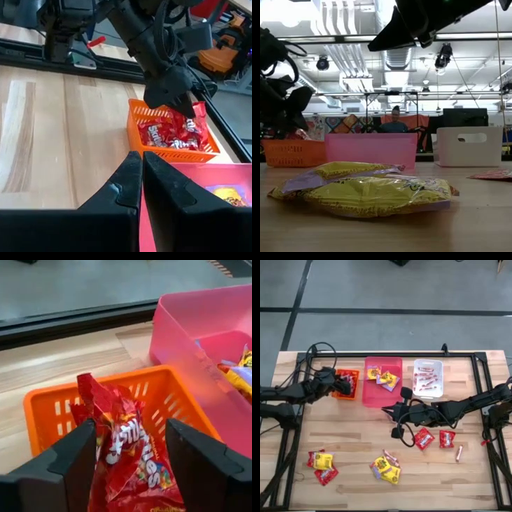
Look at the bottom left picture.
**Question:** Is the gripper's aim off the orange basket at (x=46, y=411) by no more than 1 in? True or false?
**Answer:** False

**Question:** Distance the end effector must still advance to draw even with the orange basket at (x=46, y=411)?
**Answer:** It's 43 mm.

